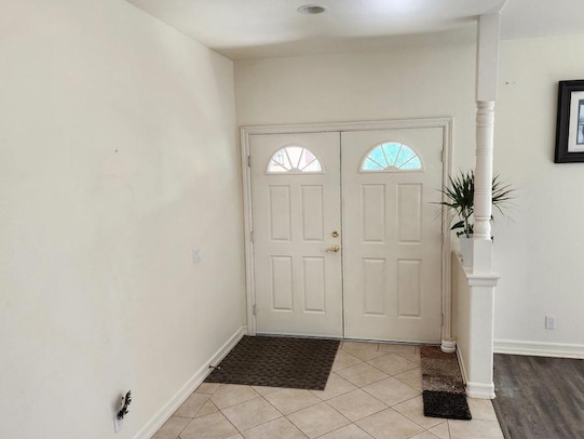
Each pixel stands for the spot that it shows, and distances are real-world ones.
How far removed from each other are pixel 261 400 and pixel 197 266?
42.3 inches

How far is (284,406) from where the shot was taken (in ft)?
9.92

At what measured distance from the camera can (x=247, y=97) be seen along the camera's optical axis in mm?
4085

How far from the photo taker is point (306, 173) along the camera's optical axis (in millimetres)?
4041

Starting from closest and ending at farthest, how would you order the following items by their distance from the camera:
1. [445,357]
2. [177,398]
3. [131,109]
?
[131,109], [177,398], [445,357]

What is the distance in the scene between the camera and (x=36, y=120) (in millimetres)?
1938

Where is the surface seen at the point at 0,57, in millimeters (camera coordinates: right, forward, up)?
(-1138, 1770, 632)

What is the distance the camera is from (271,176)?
413cm

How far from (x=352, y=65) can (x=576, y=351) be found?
3071 mm

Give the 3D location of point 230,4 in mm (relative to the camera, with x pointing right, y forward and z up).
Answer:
(-358, 2584, 1252)

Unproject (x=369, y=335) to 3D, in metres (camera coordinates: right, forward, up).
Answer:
(0.72, 4.07, -1.07)

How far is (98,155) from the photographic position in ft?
7.64

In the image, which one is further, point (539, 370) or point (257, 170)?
point (257, 170)

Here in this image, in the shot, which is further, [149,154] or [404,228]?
[404,228]

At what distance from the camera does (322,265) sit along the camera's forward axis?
4113 millimetres

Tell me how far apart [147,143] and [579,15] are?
9.92 feet

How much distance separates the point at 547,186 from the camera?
3527 millimetres

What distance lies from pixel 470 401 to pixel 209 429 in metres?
1.72

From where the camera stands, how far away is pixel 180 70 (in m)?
3.14

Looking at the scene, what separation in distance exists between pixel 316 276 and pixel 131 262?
6.40 feet

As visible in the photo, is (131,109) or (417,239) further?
(417,239)

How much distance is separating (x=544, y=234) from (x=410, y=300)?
1.24 meters

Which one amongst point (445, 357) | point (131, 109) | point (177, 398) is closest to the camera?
point (131, 109)
